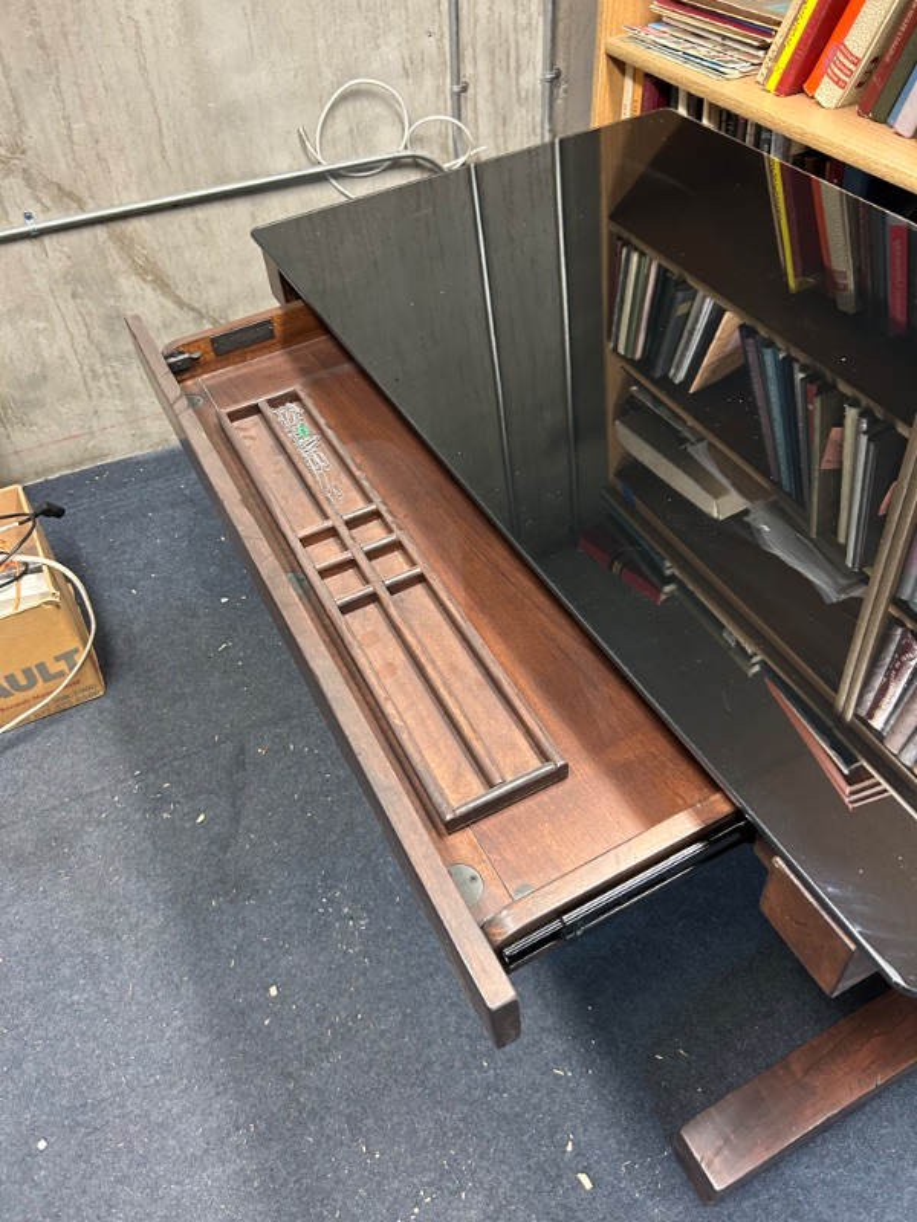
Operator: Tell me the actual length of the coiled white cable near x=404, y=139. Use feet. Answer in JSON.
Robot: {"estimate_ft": 1.1}
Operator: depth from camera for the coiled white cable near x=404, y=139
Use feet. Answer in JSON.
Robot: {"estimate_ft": 7.1}
